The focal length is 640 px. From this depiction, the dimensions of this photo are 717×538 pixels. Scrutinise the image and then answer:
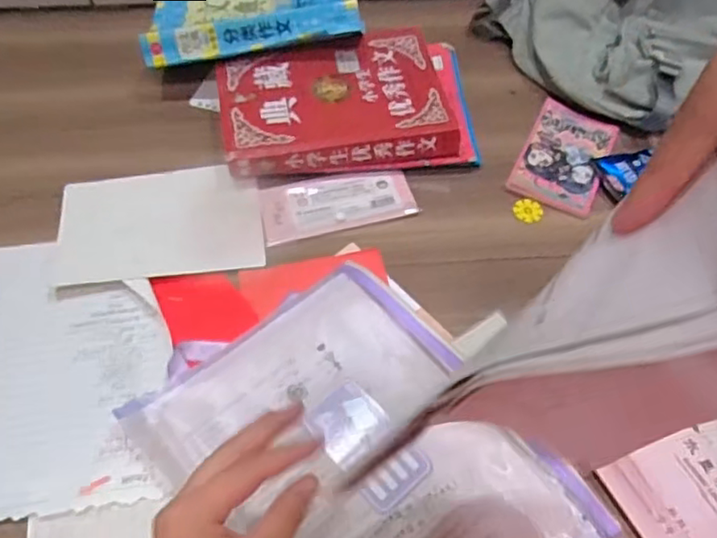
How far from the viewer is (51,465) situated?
53.9 cm

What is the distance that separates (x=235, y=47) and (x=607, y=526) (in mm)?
632

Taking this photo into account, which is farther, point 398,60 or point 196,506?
point 398,60

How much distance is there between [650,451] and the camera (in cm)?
54.3

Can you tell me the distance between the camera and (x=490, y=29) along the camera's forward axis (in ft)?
2.839

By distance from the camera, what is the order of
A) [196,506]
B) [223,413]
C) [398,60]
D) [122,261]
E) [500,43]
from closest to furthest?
1. [196,506]
2. [223,413]
3. [122,261]
4. [398,60]
5. [500,43]

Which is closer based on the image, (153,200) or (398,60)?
(153,200)

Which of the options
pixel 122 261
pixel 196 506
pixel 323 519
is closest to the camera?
pixel 196 506

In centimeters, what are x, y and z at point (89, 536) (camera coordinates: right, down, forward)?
(-21.3, 21.2, 50.7)

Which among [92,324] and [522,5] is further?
[522,5]

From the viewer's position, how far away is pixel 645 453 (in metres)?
0.540

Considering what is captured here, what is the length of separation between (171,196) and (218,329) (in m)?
0.187

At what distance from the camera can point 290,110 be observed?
0.723 meters

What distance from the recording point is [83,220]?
683 mm

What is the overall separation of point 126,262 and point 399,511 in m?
0.383

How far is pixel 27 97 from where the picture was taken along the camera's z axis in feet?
2.840

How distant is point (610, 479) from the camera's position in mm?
528

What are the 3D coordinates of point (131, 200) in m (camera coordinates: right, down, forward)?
(-0.250, -0.076, 0.706)

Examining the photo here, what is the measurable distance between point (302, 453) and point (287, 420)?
1.25 inches

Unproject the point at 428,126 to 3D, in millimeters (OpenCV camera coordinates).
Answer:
(79, -160, 715)

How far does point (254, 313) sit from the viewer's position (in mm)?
621

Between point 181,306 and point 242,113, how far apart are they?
23.2cm

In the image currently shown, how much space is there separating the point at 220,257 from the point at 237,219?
52 millimetres
